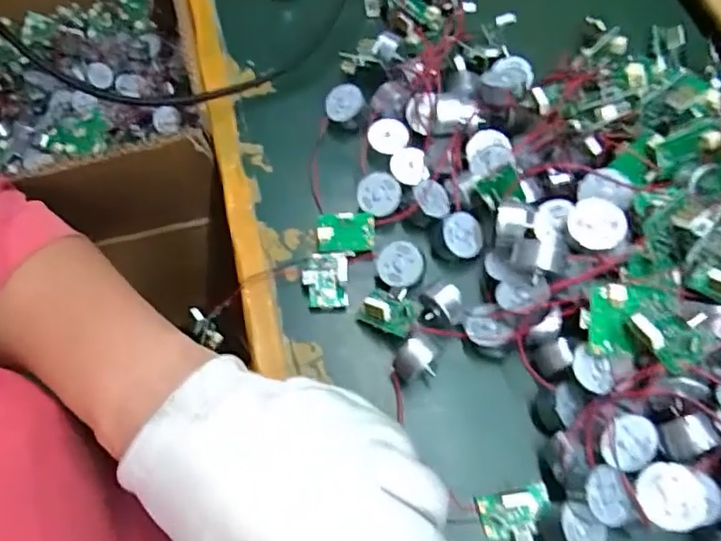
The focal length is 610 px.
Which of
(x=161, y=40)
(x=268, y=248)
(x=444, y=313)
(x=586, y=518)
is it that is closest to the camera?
(x=586, y=518)

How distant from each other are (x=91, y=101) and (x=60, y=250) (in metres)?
0.30

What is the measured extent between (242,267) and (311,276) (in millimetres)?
41

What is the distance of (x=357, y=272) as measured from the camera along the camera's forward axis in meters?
0.33

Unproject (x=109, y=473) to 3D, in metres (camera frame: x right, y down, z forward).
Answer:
(-0.105, 0.085, 0.248)

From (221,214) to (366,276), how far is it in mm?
183

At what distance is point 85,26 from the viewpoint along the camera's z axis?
611 millimetres

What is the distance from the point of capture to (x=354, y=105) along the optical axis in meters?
0.36

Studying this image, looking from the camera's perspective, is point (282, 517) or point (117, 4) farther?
point (117, 4)

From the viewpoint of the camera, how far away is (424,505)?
0.20 m

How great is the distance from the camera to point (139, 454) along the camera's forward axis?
0.20 meters

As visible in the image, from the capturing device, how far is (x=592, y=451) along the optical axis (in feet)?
0.87

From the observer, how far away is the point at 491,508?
27.4 centimetres

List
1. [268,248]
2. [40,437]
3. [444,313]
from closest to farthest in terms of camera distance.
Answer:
[40,437]
[444,313]
[268,248]

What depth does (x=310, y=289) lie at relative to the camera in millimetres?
314

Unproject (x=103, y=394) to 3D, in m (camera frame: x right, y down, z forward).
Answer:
(-0.094, 0.045, 0.215)

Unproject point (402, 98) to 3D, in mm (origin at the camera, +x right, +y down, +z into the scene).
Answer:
(24, -101, 355)

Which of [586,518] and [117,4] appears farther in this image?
[117,4]

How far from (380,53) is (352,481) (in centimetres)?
26.6

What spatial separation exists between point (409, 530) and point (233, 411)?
0.07 metres

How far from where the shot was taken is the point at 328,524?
18.7cm

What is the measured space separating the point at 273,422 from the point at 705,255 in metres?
0.19
